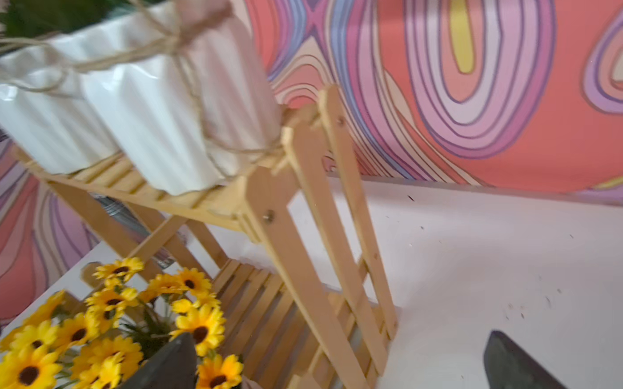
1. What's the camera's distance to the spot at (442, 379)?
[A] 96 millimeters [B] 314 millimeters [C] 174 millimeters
B
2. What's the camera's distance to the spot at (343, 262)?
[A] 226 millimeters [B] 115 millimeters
A
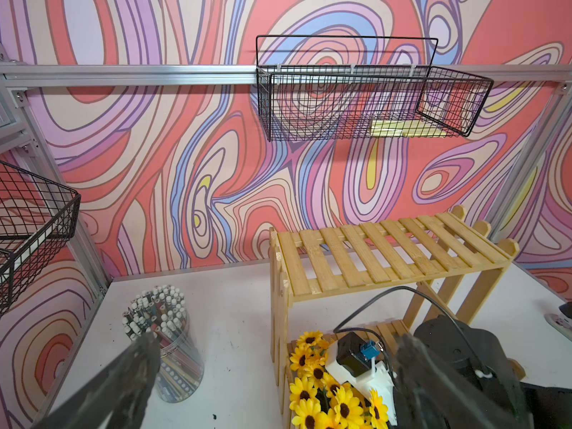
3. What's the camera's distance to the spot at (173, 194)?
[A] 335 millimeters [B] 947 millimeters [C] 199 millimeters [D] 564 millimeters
D
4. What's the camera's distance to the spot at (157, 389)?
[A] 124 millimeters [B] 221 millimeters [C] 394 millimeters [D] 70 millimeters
C
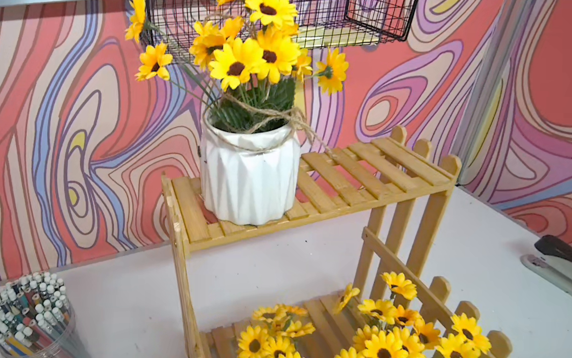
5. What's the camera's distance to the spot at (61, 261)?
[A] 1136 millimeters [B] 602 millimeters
B
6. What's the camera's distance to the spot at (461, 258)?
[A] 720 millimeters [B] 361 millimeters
A
